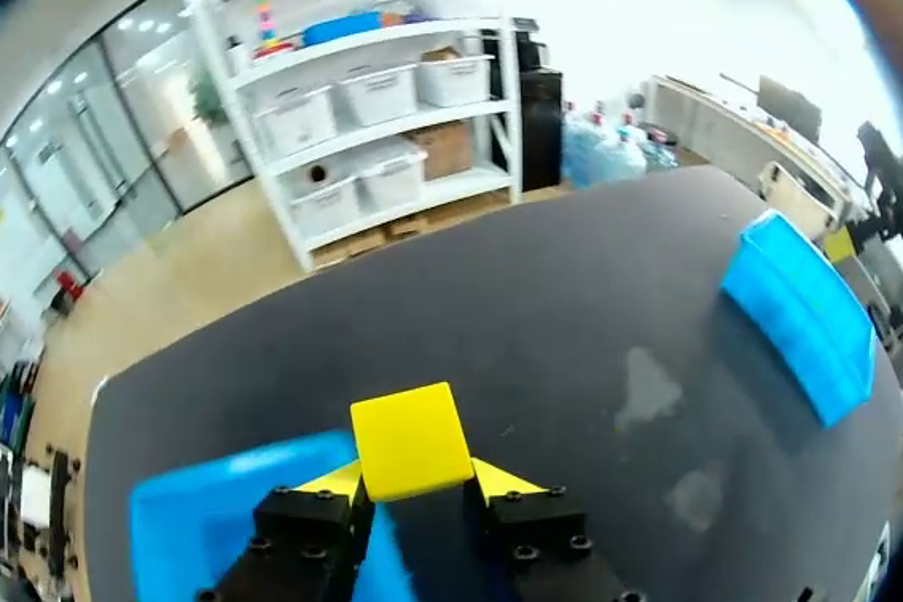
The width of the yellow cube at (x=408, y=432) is 3 cm.
